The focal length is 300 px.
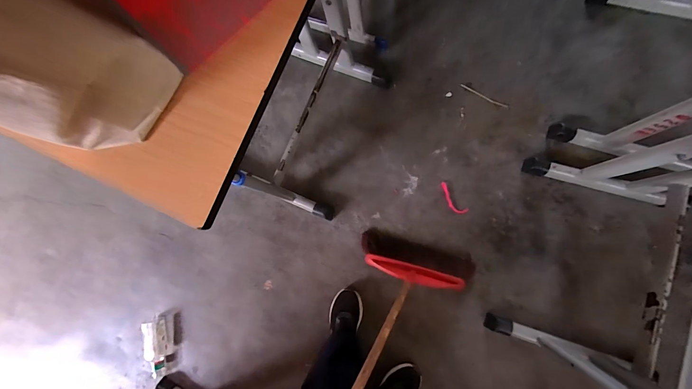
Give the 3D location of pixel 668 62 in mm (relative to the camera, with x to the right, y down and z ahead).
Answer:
(1168, -476, 1086)

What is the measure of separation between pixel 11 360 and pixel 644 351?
2134mm

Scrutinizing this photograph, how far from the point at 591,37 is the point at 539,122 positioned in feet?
1.266

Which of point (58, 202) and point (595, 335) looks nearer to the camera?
point (595, 335)

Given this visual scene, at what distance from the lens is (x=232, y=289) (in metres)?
1.129

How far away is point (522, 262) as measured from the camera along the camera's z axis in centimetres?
98.4

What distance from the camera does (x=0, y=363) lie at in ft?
3.908

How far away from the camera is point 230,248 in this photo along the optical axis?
45.31 inches

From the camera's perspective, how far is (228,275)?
114.1cm

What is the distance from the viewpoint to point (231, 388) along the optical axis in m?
1.053

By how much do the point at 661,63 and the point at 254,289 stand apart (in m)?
1.716

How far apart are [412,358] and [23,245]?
155.3cm

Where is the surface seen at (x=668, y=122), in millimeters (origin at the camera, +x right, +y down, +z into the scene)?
(822, -184, 767)

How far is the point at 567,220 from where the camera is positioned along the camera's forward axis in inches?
39.09

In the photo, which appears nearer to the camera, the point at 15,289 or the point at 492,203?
the point at 492,203

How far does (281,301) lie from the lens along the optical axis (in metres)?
1.095

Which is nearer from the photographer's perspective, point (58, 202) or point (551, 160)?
point (551, 160)

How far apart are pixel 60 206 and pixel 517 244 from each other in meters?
1.694

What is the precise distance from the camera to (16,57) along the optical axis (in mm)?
250

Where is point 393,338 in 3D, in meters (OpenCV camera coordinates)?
(0.168, 0.510, 1.059)

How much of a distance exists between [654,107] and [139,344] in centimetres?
196.3
